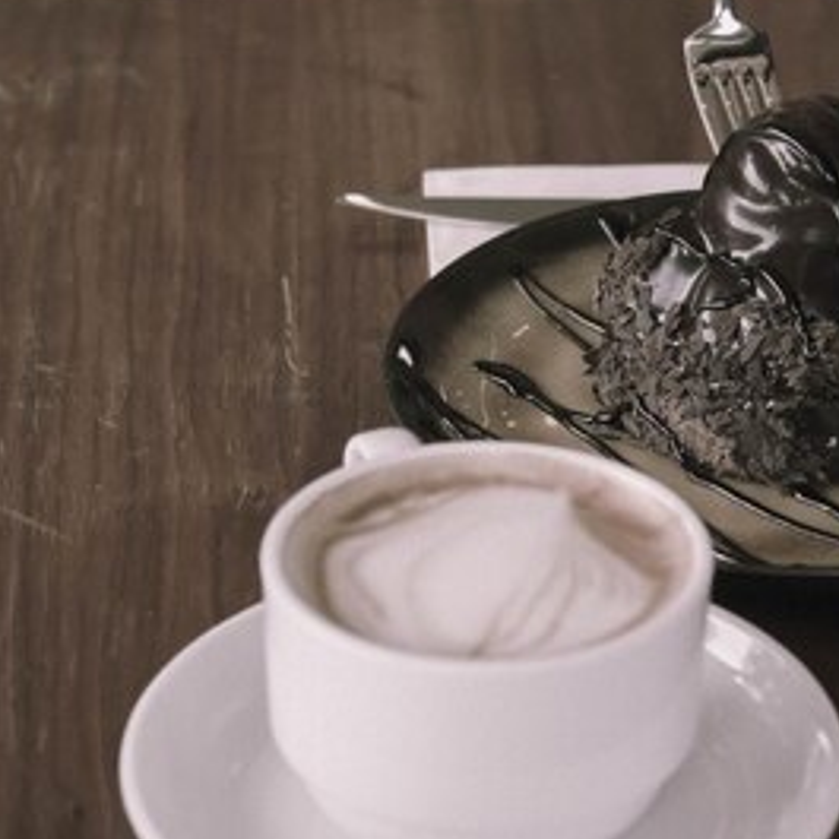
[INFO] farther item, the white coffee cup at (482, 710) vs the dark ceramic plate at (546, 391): The dark ceramic plate.
